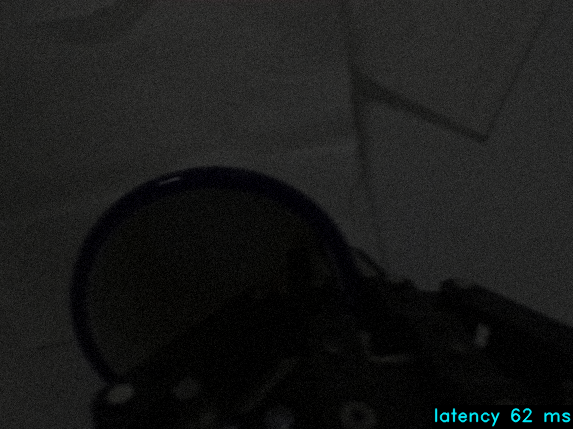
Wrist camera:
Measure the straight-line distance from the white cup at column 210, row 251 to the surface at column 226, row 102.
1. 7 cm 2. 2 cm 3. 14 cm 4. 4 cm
1
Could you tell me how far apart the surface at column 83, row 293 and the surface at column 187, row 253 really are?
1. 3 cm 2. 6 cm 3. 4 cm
2
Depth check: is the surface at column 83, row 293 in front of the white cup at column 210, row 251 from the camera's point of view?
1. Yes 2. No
1
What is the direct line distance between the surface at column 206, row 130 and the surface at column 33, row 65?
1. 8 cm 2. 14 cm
1
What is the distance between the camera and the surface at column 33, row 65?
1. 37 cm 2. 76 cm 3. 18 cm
3
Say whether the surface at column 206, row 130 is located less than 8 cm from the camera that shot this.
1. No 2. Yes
1
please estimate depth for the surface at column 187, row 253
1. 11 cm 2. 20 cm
2
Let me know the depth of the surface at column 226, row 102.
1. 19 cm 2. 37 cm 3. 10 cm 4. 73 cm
1
